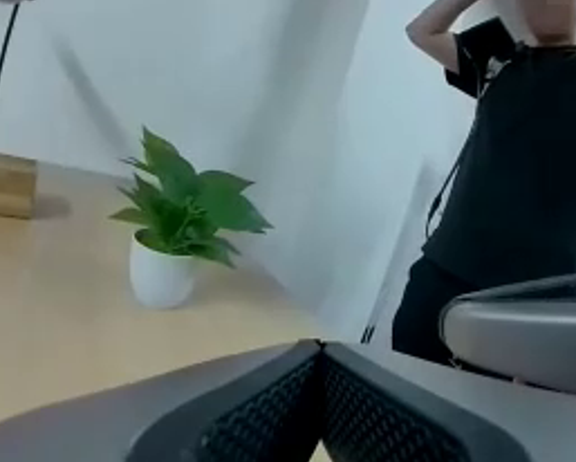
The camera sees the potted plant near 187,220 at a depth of 39.0 centimeters.
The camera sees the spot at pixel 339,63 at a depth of 104.5 centimeters.
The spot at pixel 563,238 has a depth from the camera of 55.4 centimeters.
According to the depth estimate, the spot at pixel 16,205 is 49.8 centimeters from the camera.
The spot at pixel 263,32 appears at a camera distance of 105.2 centimeters.
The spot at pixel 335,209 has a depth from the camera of 116.9 centimeters.
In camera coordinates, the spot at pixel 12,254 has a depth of 40.8 centimeters.
